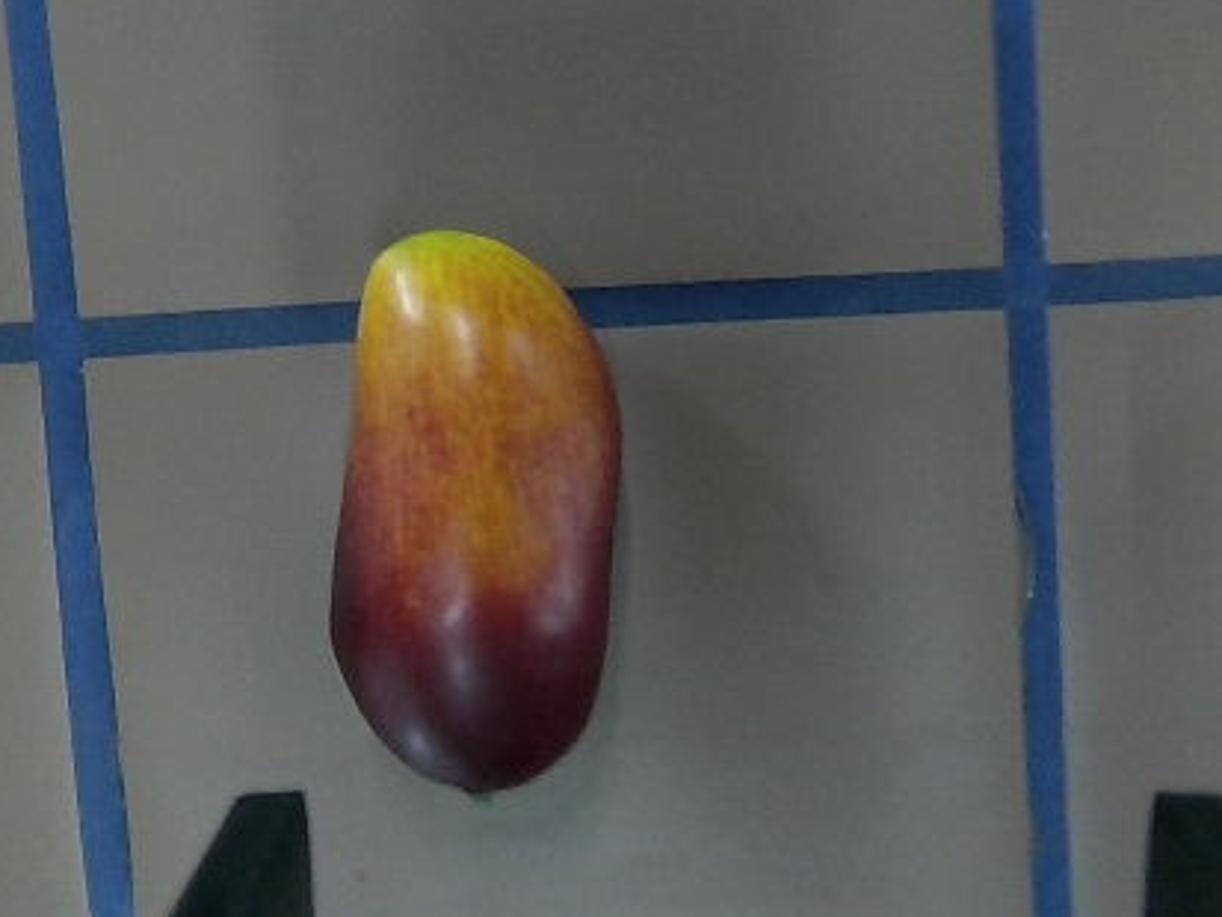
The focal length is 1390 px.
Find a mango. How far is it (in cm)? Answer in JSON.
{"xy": [474, 533], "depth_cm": 30.8}
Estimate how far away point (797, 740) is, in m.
0.38
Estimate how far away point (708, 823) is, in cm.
38.1
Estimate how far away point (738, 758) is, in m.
0.38
